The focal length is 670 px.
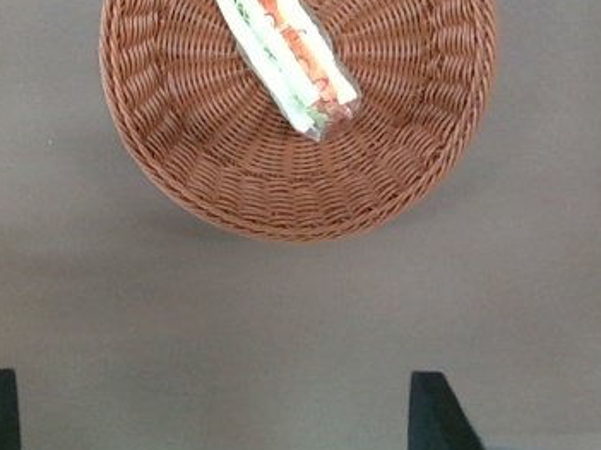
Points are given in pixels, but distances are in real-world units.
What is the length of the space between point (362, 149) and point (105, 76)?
0.215m

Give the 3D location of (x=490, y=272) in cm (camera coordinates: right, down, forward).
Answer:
(17.1, 4.2, 61.6)

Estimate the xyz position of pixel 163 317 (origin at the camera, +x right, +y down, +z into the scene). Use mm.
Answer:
(-127, 84, 615)

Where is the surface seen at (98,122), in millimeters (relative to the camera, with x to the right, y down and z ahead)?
(-170, -86, 545)

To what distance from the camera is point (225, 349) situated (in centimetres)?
63.1

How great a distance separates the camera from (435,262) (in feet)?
1.997

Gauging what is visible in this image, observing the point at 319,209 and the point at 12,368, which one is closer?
the point at 319,209

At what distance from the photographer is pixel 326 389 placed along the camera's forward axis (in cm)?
65.1

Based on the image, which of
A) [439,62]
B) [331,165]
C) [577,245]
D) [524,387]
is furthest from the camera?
[524,387]

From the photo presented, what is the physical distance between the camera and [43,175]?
0.560 meters

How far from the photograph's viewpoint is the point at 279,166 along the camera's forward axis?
55.5cm

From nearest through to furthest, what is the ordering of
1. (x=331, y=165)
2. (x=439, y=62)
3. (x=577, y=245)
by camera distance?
(x=439, y=62)
(x=331, y=165)
(x=577, y=245)

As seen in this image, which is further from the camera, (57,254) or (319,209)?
(57,254)

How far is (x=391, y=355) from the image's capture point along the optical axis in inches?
25.26

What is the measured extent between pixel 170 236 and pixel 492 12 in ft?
1.057

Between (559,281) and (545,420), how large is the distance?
149 mm

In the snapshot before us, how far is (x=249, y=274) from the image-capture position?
60.4 centimetres

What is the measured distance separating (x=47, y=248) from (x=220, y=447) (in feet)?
0.851

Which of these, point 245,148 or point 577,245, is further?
point 577,245

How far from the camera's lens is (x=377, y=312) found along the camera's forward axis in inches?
24.57

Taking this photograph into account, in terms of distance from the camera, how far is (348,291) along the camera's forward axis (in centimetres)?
61.5

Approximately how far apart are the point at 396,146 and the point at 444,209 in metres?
0.082

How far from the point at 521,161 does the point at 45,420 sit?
506 millimetres
